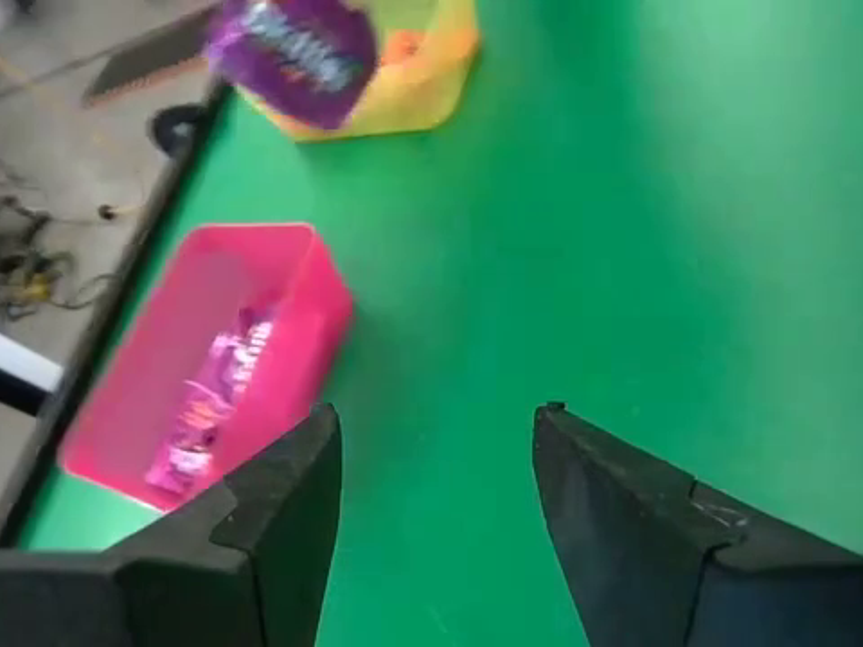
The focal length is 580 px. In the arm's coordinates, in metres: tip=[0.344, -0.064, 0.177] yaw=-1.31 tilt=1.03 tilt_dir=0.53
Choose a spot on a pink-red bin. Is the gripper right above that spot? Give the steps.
Pink-red bin: at (211, 367)
Going straight down, the gripper lands at: (587, 603)
Error right in the picture ~ -0.230 m
Error up in the picture ~ 0.172 m
Picture right, in the arm's axes = (cos(yaw), sin(yaw)) = (cos(-1.31), sin(-1.31)) = (0.258, -0.966)
Picture up, in the arm's axes = (-sin(yaw), cos(yaw)) = (0.966, 0.258)
Move = error right * picture right + error up * picture up = -0.230 * (0.258, -0.966) + 0.172 * (0.966, 0.258) = (0.107, 0.267) m
Goal = tip + move = (0.344, -0.064) + (0.107, 0.267) = (0.451, 0.203) m
Distance to move = sqrt(0.107**2 + 0.267**2) = 0.288 m
Lined up (within 0.02 m)? 0.288 >= 0.02, so no
